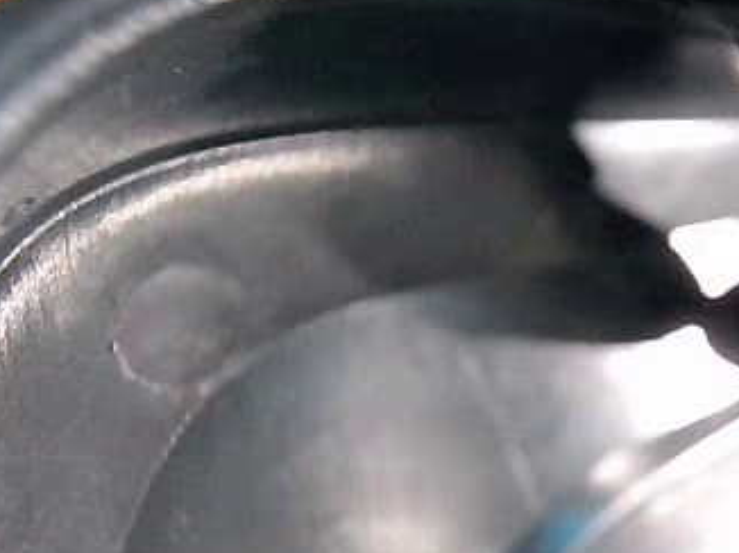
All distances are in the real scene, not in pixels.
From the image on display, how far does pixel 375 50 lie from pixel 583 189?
3.2 cm

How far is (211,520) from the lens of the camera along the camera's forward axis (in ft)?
0.240

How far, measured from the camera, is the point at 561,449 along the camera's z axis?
8.8 centimetres

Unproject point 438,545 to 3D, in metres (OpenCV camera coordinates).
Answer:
(0.009, 0.034, 0.082)

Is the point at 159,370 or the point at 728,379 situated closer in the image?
the point at 159,370

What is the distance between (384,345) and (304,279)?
12 mm

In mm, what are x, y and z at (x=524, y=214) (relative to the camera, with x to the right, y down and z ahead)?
(19, -8, 83)

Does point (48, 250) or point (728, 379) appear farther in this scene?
point (728, 379)

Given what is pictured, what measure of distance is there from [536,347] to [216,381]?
0.130ft

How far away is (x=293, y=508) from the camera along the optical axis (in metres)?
0.076

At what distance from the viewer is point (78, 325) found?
0.069m

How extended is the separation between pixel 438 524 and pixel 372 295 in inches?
1.18

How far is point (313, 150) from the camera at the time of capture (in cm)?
7.4

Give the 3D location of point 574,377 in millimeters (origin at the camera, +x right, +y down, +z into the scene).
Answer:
(28, 13, 89)

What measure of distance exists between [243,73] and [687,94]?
5.1cm

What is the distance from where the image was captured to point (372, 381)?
79 mm

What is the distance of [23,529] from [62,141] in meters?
0.035

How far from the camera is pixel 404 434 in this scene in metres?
0.081

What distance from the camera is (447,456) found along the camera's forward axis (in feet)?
0.271

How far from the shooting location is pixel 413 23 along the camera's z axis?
0.222 ft
